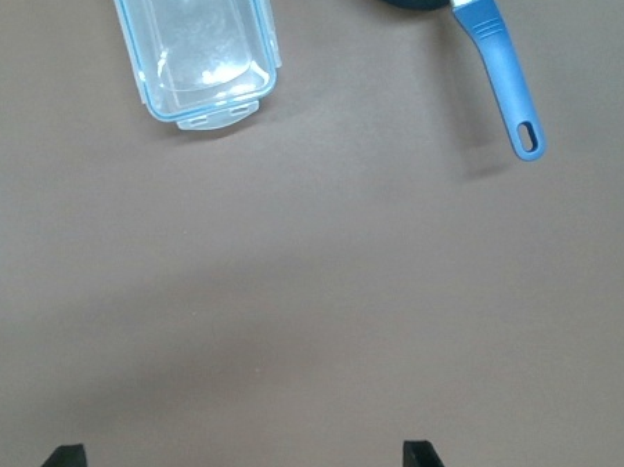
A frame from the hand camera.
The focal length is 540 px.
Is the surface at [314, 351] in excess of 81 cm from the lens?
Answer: No
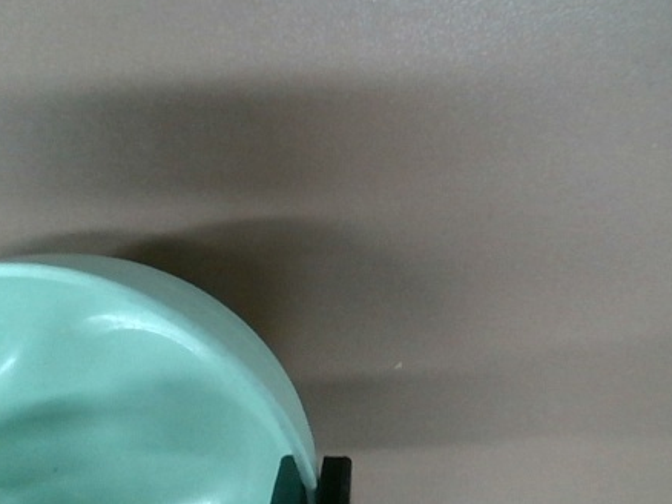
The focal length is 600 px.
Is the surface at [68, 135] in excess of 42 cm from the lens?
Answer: No
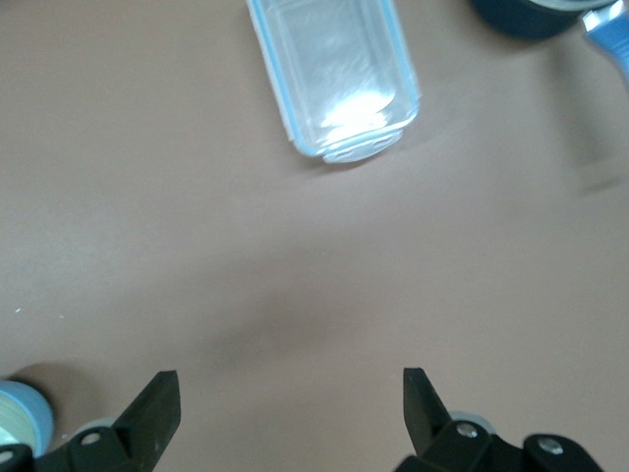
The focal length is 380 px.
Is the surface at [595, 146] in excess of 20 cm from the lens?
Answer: Yes
